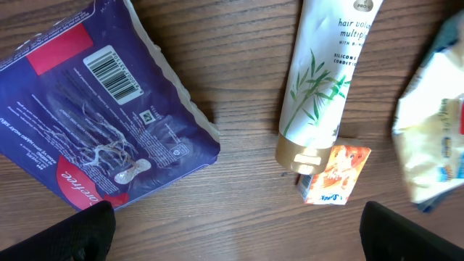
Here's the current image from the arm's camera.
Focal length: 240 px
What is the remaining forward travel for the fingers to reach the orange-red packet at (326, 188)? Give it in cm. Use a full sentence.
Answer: The remaining forward travel before the fingers are even with the orange-red packet at (326, 188) is 12.6 centimeters.
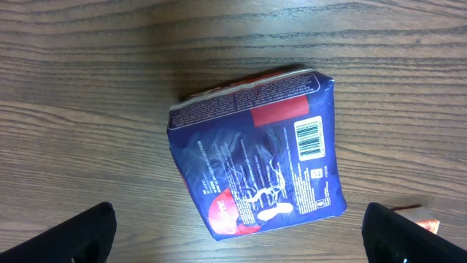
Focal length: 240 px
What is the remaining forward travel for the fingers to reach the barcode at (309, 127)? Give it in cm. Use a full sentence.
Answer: The remaining forward travel before the fingers are even with the barcode at (309, 127) is 7.5 centimeters.
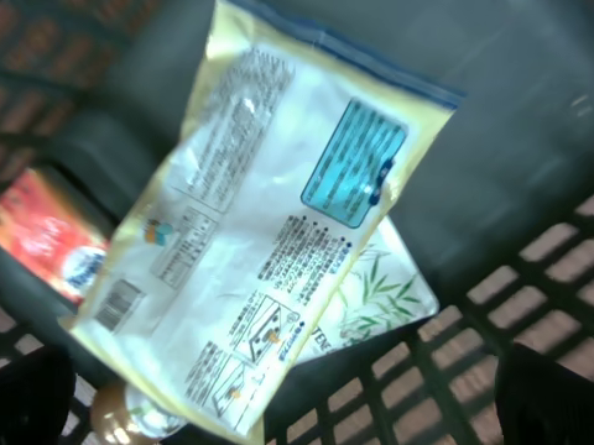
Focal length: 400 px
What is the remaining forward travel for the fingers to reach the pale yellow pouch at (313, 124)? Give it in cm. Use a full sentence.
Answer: The remaining forward travel before the fingers are even with the pale yellow pouch at (313, 124) is 13.1 centimeters.
